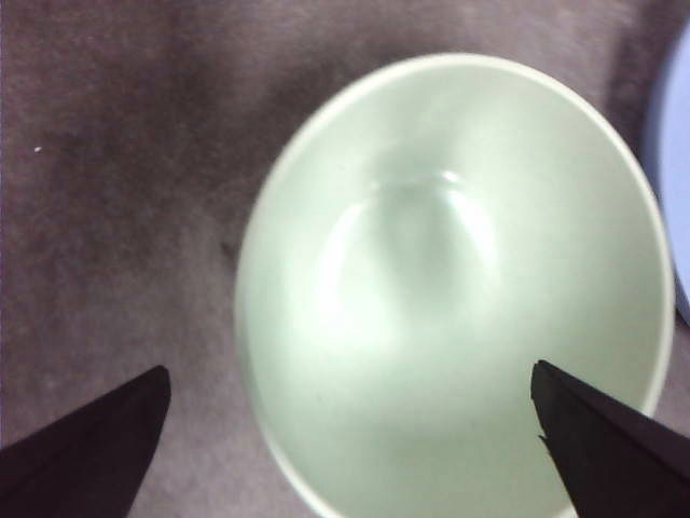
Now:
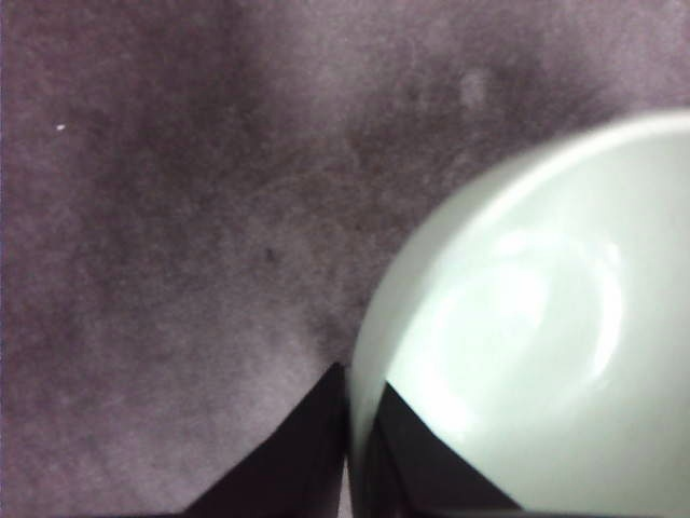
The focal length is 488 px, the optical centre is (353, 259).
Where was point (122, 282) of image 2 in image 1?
[96, 278]
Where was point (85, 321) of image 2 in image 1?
[66, 313]
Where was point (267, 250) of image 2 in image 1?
[223, 245]
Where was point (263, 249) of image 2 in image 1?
[219, 244]
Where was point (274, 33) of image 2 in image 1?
[217, 61]
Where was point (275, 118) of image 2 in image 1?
[223, 131]
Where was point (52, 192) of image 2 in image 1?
[32, 204]
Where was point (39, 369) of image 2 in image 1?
[27, 357]
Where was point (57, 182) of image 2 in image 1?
[37, 195]
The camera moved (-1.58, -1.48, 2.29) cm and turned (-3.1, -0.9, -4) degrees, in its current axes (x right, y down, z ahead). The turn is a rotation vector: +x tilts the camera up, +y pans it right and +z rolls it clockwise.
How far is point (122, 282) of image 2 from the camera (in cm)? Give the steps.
Same point in image 1: (96, 278)
Lens distortion: small
With the camera's turn undone = (96, 278) rotated by (3.1, 0.9, 4) degrees = (106, 234)
Parallax in y = 234 - 282 = -48 px
Pixels from centre = 234 - 259 = -25 px
Depth = (focal length * move down - pixels from centre * move ahead) / parallax = (488 * (-1.48) - (-25) * 2.29) / (-48) = (-722.24 - (-57.25)) / (-48) = -664.99 / (-48) = 13.9 cm
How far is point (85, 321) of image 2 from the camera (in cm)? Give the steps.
Same point in image 1: (66, 313)
Lens distortion: small
With the camera's turn undone = (66, 313) rotated by (3.1, 0.9, 4) degrees = (75, 266)
Parallax in y = 266 - 321 = -55 px
Pixels from centre = 266 - 259 = 7 px
Depth = (focal length * move down - pixels from centre * move ahead) / parallax = (488 * (-1.48) - 7 * 2.29) / (-55) = (-722.24 - 16.03) / (-55) = -738.27 / (-55) = 13.4 cm
